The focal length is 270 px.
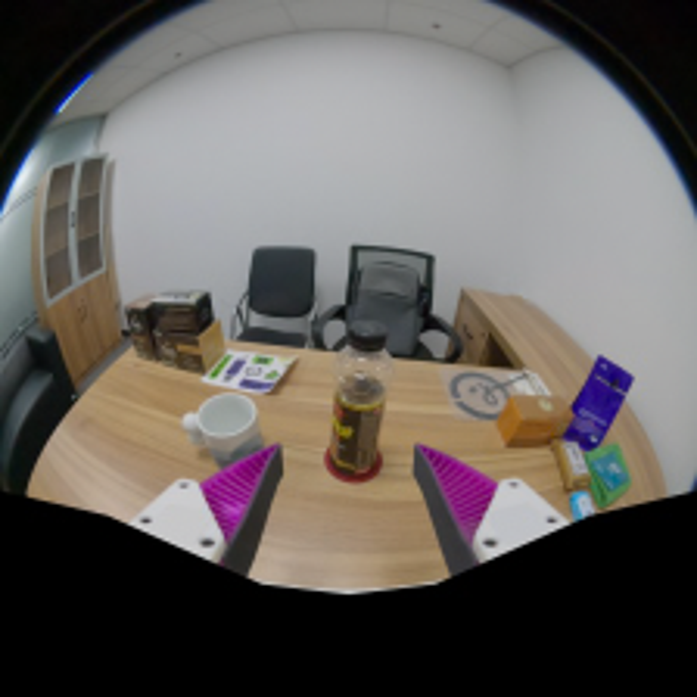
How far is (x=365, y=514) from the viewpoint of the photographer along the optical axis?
31.9 centimetres

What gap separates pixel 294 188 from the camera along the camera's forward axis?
4.709 ft

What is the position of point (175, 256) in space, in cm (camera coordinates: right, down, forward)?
(-131.3, -68.0, 165.3)

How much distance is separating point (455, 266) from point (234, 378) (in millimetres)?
1513

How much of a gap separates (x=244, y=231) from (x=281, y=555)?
1772mm

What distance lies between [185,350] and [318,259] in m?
1.265

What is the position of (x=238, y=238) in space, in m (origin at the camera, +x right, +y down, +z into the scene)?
(-0.744, -0.723, 1.593)

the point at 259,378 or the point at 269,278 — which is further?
the point at 269,278

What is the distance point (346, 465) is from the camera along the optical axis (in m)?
0.353

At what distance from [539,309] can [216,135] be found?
231.3 centimetres

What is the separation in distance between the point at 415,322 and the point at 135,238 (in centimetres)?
225.7

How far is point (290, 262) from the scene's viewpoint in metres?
1.416

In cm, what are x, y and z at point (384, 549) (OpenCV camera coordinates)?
(4.3, 25.7, 27.2)

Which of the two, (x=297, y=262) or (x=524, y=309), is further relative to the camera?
(x=297, y=262)

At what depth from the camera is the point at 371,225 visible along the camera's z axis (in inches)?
60.12

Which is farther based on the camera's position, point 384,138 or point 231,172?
point 231,172

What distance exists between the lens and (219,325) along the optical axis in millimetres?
584

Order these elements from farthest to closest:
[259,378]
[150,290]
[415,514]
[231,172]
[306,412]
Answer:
[150,290]
[231,172]
[259,378]
[306,412]
[415,514]

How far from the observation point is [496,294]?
4.350ft

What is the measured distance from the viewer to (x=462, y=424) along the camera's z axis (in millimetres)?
482

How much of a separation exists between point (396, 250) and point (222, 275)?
121.1 cm

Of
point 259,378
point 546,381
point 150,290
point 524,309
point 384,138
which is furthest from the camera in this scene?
point 150,290

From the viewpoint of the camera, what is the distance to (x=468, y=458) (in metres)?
0.409
